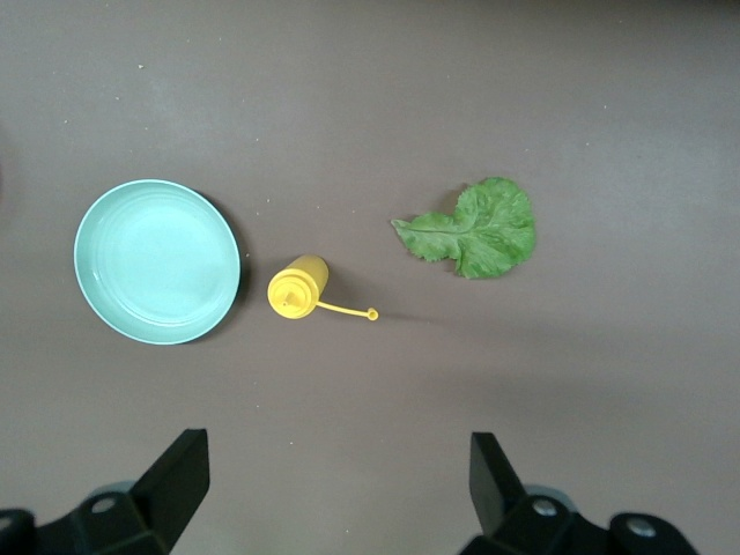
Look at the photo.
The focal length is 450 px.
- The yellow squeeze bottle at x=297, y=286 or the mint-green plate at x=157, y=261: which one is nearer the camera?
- Looks like the yellow squeeze bottle.
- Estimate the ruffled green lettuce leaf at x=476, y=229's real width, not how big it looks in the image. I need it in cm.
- Approximately 9.7 cm.
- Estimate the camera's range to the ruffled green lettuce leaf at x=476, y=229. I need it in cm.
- The depth is 52.9 cm.
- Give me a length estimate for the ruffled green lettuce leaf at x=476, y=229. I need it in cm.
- Around 14.1 cm long.
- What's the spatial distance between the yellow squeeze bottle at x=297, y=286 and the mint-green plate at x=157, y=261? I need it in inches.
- 9.6 in
